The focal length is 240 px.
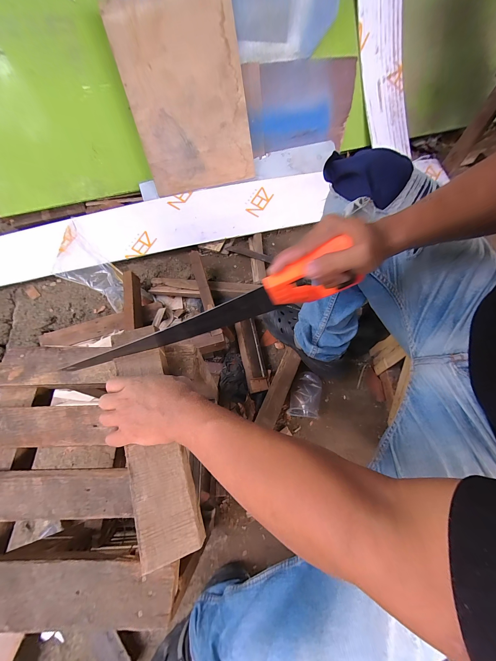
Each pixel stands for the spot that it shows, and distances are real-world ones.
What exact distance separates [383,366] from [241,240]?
2.273 ft

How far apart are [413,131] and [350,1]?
57.9cm

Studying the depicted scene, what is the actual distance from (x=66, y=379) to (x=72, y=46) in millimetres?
888

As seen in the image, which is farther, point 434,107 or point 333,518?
point 434,107

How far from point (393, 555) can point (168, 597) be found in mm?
293

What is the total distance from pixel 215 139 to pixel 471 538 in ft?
3.914

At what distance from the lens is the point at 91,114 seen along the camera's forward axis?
872mm

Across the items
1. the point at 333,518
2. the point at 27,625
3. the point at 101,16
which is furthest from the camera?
the point at 101,16

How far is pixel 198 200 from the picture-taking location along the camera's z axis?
986 millimetres

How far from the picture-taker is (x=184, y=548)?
0.832ft

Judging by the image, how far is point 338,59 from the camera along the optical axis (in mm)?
1047

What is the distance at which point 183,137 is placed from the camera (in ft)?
2.915

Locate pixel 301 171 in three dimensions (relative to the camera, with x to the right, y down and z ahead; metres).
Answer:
(0.231, -0.677, 1.068)

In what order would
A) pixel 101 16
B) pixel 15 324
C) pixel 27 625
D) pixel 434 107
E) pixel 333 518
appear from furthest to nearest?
pixel 434 107, pixel 15 324, pixel 101 16, pixel 27 625, pixel 333 518

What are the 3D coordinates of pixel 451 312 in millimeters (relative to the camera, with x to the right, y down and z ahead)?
(303, -26, 359)

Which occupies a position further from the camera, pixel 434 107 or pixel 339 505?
pixel 434 107

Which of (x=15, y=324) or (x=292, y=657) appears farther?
(x=15, y=324)

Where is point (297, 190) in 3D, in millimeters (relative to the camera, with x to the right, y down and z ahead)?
(208, -581, 1038)

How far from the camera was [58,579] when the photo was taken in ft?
0.890

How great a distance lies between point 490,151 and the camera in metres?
1.193

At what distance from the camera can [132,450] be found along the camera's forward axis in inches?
11.63

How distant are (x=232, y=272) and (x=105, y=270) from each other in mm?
463

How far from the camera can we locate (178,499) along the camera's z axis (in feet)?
0.904
